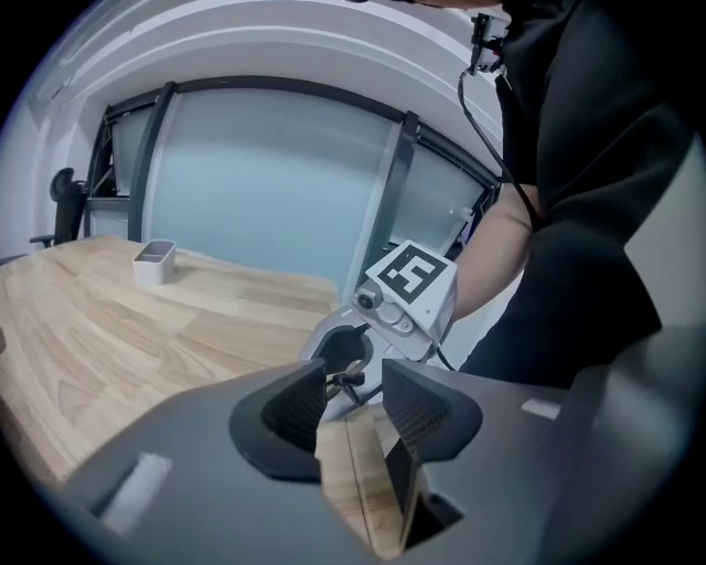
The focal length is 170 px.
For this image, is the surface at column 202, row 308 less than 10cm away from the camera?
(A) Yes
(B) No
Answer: B
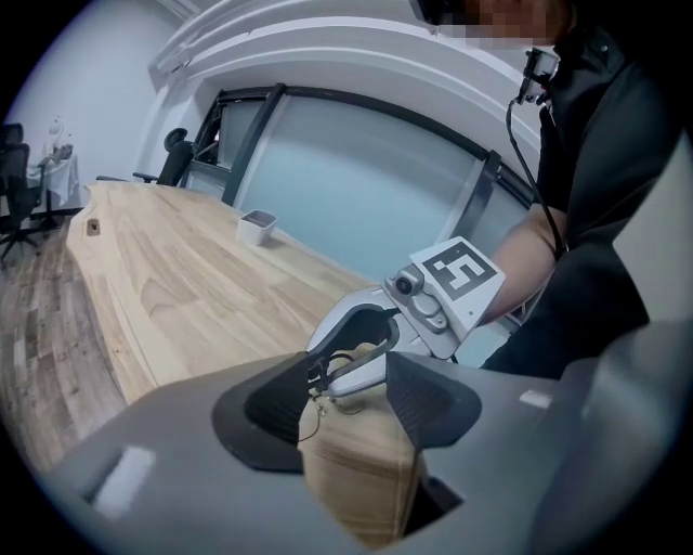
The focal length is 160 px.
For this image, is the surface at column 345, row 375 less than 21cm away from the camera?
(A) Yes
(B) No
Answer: A
